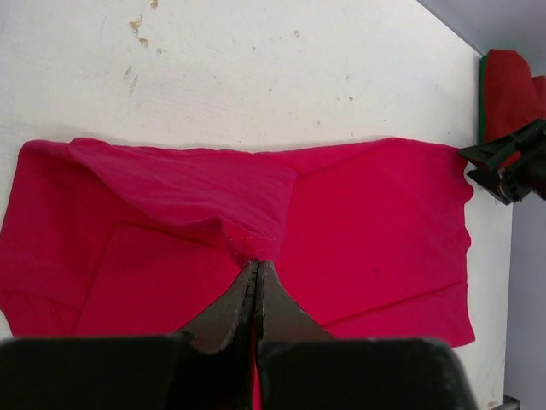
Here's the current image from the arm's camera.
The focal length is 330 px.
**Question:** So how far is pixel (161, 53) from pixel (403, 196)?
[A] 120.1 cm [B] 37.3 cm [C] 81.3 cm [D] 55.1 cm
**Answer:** B

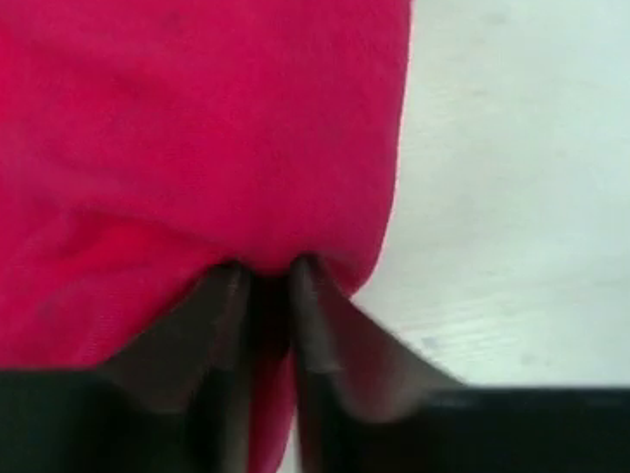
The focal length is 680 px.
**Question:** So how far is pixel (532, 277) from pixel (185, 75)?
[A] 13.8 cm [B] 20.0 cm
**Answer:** B

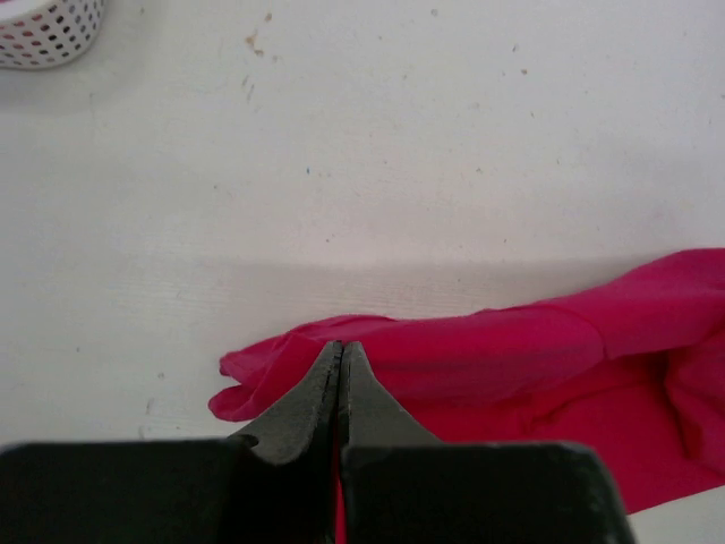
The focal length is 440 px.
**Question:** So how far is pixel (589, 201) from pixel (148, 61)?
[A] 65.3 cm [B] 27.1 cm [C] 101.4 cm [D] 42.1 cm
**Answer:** D

